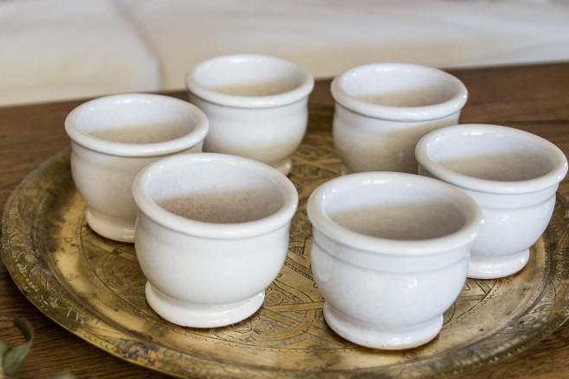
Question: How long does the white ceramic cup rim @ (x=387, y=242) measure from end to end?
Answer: 8.5 cm.

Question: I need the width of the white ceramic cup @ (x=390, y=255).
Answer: 8.7 cm.

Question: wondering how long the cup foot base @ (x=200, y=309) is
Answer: 5.6 cm.

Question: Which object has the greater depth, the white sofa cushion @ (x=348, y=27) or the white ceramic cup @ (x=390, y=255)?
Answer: The white sofa cushion.

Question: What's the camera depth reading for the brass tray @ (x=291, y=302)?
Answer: 57.7 cm.

